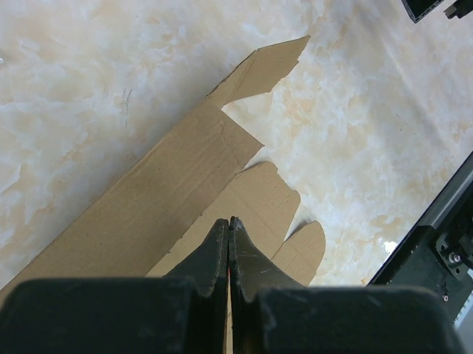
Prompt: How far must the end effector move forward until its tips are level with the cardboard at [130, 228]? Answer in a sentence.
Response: The forward offset of the cardboard at [130, 228] from the gripper's fingertips along the gripper's pointing direction is 0.010 meters.

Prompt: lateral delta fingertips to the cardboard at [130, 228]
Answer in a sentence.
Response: Seen from the wrist camera, the cardboard at [130, 228] is offset from the fingertips by 0.055 meters to the left.

